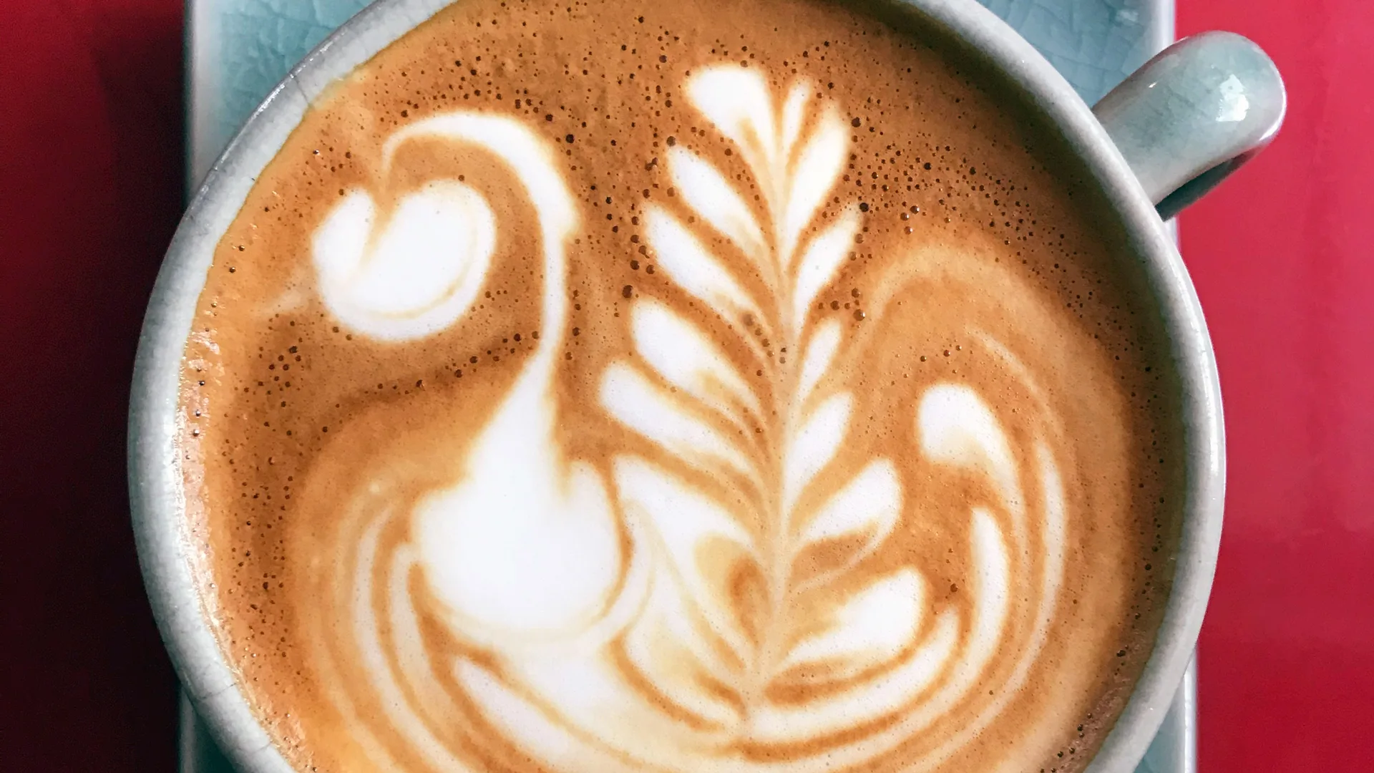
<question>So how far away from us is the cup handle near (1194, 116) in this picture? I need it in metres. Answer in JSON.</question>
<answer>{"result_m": 0.098}</answer>
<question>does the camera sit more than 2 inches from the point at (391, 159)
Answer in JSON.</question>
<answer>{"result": true}</answer>
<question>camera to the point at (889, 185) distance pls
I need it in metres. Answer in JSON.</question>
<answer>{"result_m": 0.103}</answer>
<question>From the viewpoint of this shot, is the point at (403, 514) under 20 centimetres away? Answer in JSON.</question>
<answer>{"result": true}</answer>
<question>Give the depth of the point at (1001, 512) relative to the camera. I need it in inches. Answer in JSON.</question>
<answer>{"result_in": 4.2}</answer>
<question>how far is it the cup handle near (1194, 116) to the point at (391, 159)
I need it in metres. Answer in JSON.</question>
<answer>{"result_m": 0.073}</answer>
